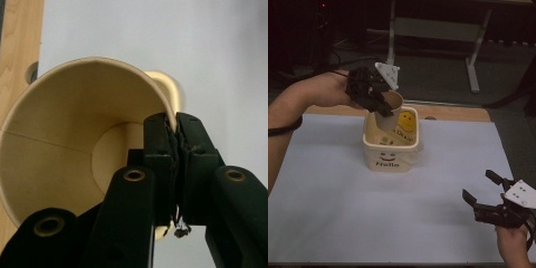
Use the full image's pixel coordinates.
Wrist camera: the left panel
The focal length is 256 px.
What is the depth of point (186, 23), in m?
0.413
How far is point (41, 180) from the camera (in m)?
0.134
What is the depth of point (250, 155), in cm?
35.8
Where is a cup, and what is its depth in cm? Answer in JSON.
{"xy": [79, 140], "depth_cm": 17.0}
